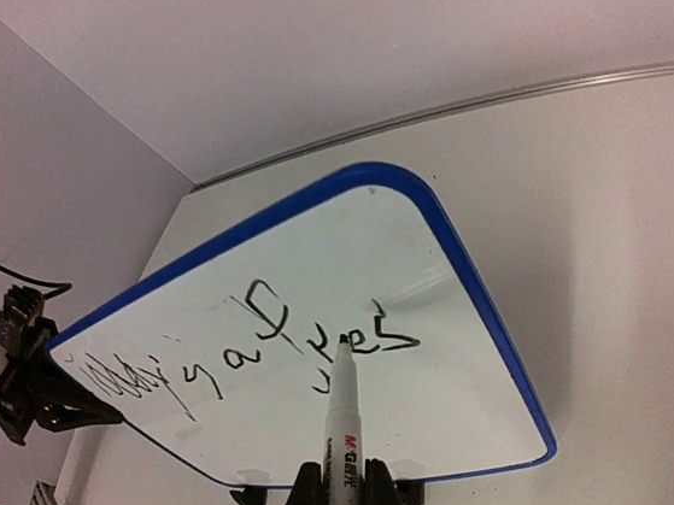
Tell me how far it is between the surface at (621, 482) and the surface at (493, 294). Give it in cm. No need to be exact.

They're about 17 centimetres apart.

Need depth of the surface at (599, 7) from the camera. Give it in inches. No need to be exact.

It's about 13 inches away.

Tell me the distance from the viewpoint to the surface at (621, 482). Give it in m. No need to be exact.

Estimated at 0.18 metres.

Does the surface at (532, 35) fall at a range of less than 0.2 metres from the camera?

no

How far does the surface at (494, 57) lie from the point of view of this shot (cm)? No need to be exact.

It's 43 centimetres away.

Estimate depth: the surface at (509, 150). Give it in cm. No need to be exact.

Depth: 39 centimetres.

